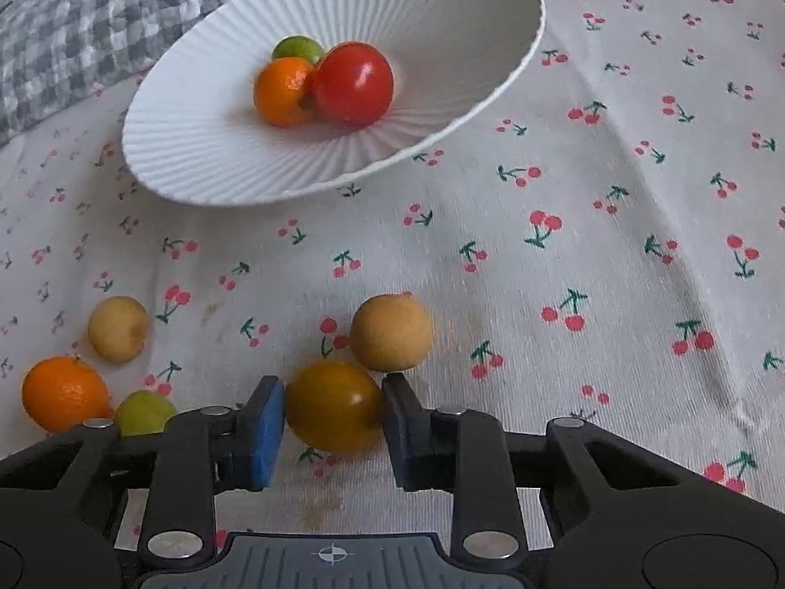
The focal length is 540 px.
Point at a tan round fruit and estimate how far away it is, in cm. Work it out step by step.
Location: (392, 331)
Edge pixels: (349, 336), (433, 330)
Size in the image = √((433 − 349)² + (336 − 330)²) = 84 px
Physical size ≈ 2.6 cm
Distance from the camera = focal length × physical size ÷ size in the image = 540 × 2.6 ÷ 84 = 16.7 cm
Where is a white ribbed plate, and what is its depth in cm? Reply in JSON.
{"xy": [218, 135], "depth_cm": 26.5}
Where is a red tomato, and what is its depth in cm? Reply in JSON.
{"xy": [353, 82], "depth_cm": 22.9}
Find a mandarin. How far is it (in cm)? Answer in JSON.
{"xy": [65, 395], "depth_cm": 18.5}
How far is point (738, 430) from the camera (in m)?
0.121
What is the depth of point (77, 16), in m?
0.385
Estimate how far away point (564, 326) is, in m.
0.164
